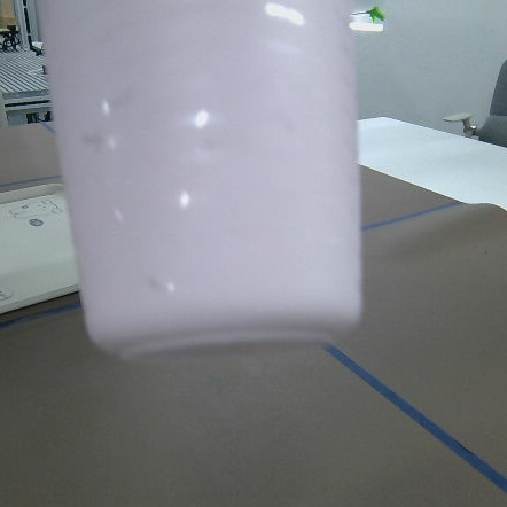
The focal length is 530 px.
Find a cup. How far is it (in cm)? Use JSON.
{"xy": [204, 114], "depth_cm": 12.9}
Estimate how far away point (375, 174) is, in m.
0.87
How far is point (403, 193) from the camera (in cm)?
79.7
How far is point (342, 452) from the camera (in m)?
0.36
